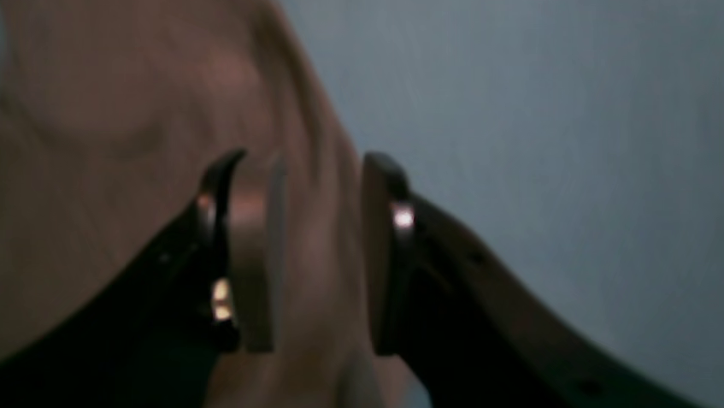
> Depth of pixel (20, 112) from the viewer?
28.0 cm
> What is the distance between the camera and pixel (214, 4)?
23.8 cm
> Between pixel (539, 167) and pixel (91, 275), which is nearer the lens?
pixel (539, 167)
